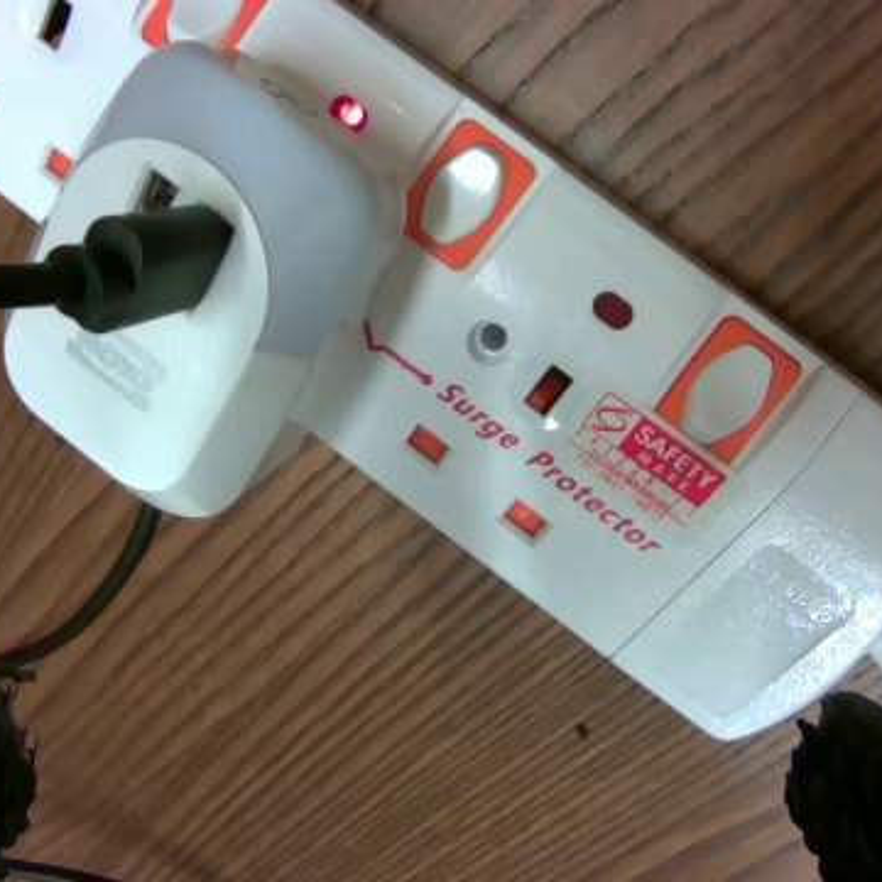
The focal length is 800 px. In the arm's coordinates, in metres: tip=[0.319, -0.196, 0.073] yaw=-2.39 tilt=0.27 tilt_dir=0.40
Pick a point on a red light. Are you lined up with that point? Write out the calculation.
Red light: at (351, 111)
Going straight down, the gripper lands at: (508, 532)
Offset right in the picture ≈ -0.029 m
Offset up in the picture ≈ 0.072 m
Picture right, in the arm's axes = (cos(yaw), sin(yaw)) = (cos(-2.39), sin(-2.39)) = (-0.731, -0.683)
Picture up, in the arm's axes = (-sin(yaw), cos(yaw)) = (0.683, -0.731)
Move = offset right × picture right + offset up × picture up = -0.029 × (-0.731, -0.683) + 0.072 × (0.683, -0.731) = (0.070, -0.033) m
Goal = tip + move = (0.319, -0.196) + (0.070, -0.033) = (0.389, -0.229) m
Length of the move = √(0.070² + (-0.033)²) = 0.077 m
Lined up (within 0.02 m)? 0.077 ≥ 0.02, so no
